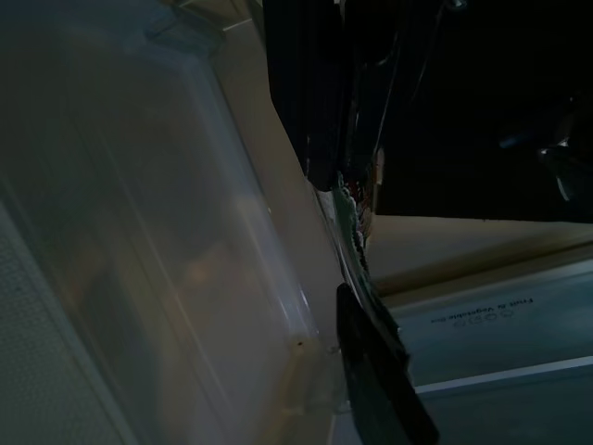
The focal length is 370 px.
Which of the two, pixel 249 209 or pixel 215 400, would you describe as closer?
pixel 215 400

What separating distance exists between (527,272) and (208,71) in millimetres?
630

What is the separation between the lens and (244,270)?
17.24 inches

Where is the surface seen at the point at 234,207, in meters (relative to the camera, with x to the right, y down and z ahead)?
(-0.074, -0.028, 0.454)

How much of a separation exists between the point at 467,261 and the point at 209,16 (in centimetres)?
63.5

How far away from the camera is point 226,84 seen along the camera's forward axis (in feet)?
1.458

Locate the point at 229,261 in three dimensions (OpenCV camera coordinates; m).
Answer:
(-0.074, 0.036, 0.415)

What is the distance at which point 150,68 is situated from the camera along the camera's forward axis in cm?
36.9

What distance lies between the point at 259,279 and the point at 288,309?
0.060 meters

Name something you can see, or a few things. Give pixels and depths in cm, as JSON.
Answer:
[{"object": "translucent bin wall", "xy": [138, 231], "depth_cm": 30.5}]

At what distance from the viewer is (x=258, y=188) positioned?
0.468 m

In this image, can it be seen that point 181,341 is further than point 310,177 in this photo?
Yes

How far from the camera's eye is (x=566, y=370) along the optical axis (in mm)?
461

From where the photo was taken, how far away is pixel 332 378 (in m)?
0.453

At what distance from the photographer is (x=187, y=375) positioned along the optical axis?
30.7 cm

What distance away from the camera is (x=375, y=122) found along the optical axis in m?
0.072

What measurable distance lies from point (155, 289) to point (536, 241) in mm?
699

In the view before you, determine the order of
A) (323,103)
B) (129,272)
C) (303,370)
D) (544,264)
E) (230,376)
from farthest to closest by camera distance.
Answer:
(544,264) > (303,370) > (230,376) > (129,272) > (323,103)
